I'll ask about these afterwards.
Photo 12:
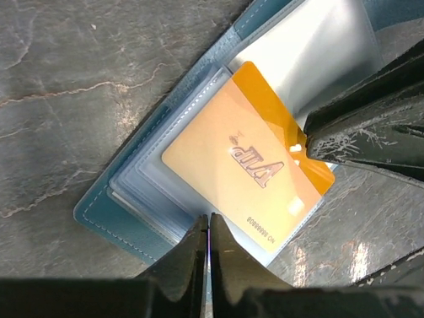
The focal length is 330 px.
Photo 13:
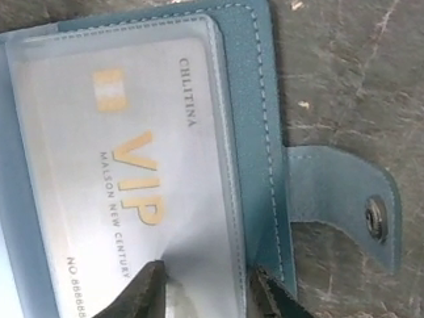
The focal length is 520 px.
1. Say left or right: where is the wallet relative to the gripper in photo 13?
Left.
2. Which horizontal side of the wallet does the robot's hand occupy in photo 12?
Left.
